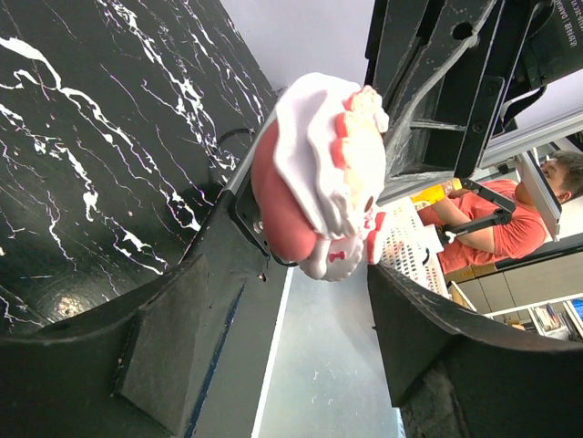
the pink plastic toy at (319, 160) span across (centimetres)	3.6
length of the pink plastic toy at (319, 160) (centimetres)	6.0
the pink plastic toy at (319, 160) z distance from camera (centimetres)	8.2
